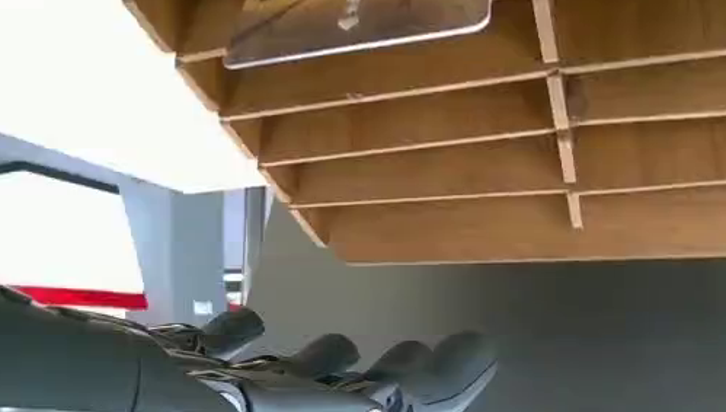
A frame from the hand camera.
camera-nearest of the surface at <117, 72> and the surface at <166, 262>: the surface at <117, 72>
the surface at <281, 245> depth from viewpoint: 0.342 m
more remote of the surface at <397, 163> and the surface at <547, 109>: the surface at <397, 163>
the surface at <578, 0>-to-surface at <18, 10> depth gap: 0.163 m
